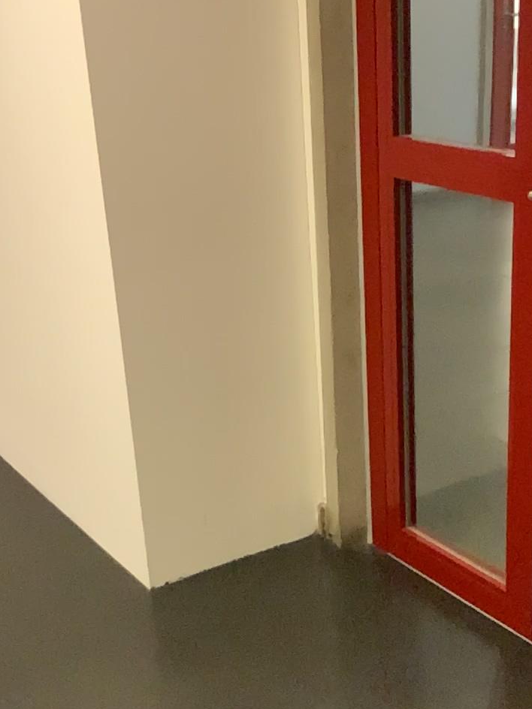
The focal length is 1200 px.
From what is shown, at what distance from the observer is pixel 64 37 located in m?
2.68

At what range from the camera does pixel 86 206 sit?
2.80m

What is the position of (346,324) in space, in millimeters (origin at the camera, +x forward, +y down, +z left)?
(3008, -73, -200)

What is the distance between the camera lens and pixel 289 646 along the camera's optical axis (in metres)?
2.77

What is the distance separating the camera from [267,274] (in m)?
3.02

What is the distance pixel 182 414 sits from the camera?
9.85ft

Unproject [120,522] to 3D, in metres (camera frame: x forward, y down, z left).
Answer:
(3.11, 0.44, 0.38)

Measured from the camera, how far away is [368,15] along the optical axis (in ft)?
9.02

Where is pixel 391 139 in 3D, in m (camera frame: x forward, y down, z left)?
(2.78, -0.49, -0.29)

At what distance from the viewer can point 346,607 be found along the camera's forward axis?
292 centimetres

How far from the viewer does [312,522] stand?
3244 millimetres

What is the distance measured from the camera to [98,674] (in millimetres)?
2700
